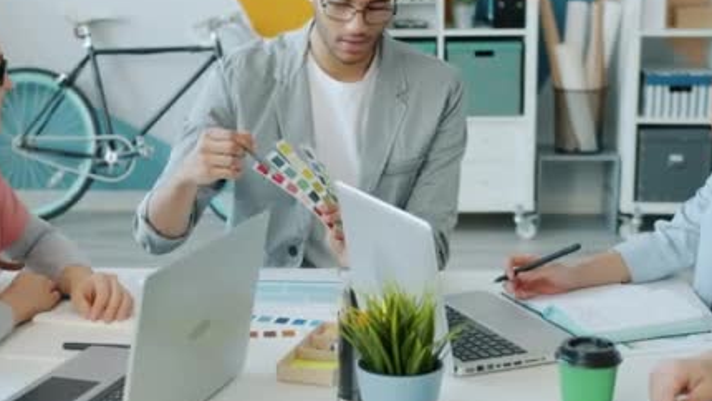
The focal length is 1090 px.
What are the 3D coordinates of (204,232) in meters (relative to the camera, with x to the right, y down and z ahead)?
(-0.64, 0.14, 4.56)

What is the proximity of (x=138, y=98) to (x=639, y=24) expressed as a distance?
2.16 metres

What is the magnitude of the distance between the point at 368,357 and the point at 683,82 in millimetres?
3415

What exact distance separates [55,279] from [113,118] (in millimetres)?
3085

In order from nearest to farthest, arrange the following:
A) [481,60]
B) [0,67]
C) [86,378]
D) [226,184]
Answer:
[86,378]
[0,67]
[226,184]
[481,60]

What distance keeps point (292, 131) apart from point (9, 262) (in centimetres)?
62

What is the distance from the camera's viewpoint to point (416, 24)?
436 cm

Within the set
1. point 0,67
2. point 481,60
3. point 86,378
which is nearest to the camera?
point 86,378

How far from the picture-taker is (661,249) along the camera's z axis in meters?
1.89

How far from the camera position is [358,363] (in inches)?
49.5

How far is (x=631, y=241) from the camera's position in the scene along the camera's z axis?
191 cm

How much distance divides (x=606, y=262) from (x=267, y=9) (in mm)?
3048

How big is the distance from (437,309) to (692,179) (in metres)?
3.36

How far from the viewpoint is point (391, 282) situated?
1.35 m

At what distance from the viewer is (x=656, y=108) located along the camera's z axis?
4.37 m

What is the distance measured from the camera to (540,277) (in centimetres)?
177

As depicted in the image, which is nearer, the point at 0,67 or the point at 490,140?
the point at 0,67

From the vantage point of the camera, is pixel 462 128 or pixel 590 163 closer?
pixel 462 128

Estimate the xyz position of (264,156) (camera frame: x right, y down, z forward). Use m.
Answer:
(-0.17, -0.08, 2.01)

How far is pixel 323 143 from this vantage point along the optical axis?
7.06ft

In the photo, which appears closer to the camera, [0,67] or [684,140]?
[0,67]

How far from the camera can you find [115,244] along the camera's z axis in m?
4.37

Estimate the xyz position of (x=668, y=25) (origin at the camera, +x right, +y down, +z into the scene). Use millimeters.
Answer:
(1295, -726, 4531)
